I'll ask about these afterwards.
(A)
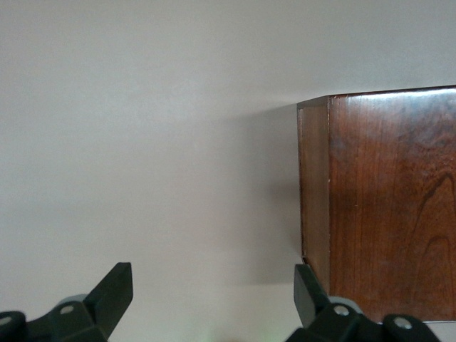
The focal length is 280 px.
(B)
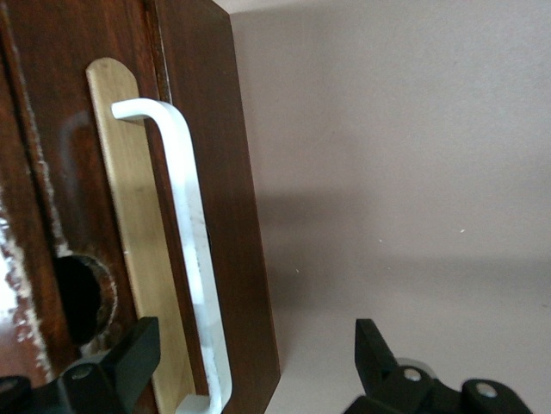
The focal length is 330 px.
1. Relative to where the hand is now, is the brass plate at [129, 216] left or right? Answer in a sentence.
Pretty sure it's left.
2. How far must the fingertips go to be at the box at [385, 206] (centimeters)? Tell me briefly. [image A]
Roughly 31.6 centimeters.
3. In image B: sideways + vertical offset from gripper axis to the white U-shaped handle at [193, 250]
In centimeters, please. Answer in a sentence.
You'd go 2.8 centimeters left and 4.5 centimeters up.
